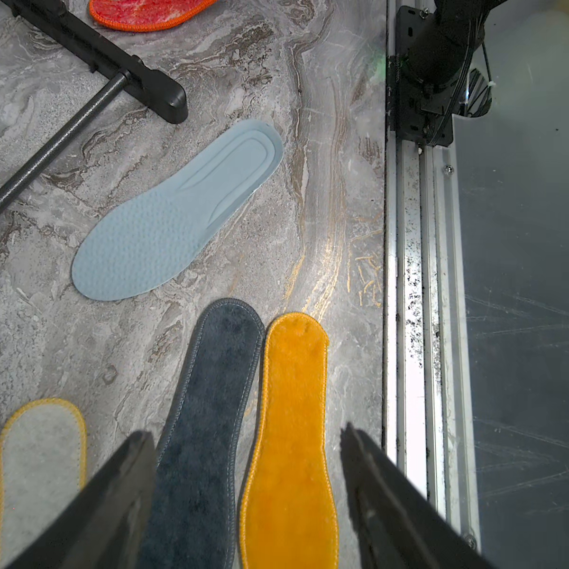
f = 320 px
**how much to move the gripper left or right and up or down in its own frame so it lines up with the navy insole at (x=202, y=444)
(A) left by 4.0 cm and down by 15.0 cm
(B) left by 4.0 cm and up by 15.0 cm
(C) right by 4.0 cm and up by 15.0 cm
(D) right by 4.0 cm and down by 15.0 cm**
A

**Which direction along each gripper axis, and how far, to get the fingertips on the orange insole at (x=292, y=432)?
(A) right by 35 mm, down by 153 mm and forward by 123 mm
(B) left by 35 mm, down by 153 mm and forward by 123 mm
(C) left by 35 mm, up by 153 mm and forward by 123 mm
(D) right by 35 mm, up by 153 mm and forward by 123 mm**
A

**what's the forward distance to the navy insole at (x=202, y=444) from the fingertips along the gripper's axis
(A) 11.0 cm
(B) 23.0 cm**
A

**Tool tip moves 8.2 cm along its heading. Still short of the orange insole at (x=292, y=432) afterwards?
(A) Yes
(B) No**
A

